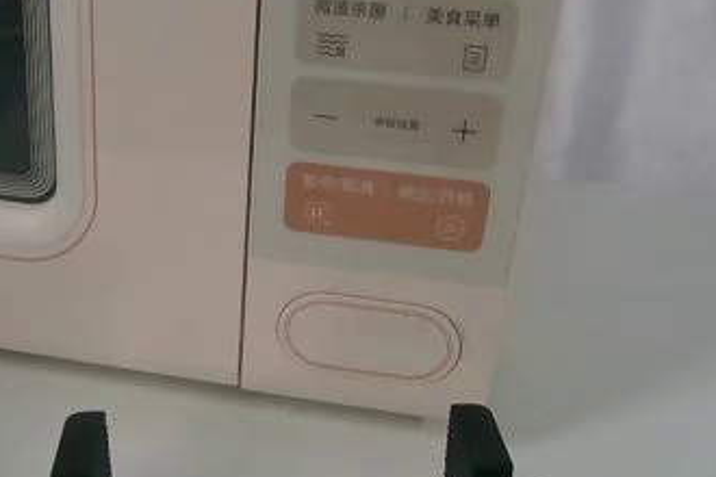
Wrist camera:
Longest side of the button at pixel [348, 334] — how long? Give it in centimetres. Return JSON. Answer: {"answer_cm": 5.6}
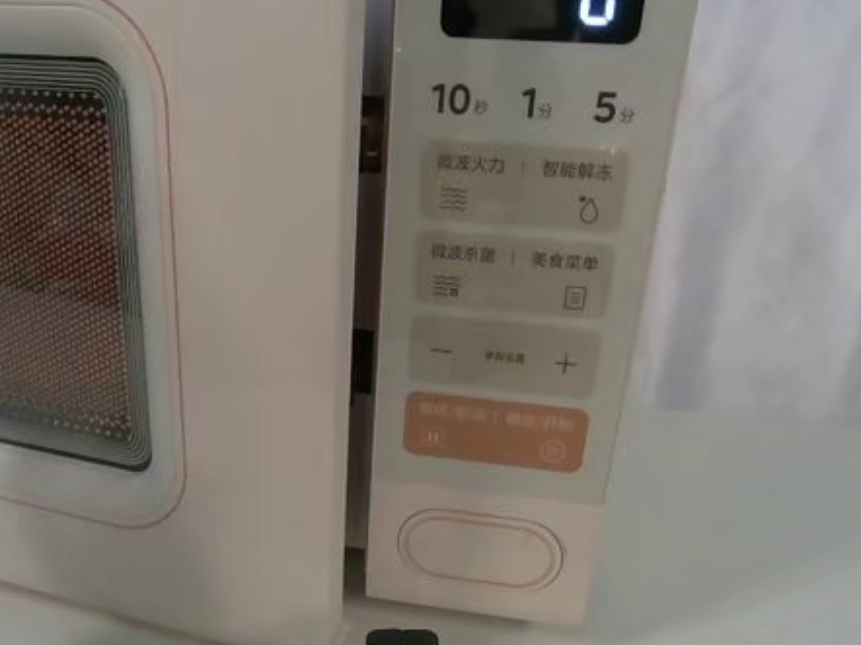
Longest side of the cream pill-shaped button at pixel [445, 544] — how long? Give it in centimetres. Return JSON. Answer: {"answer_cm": 5.6}
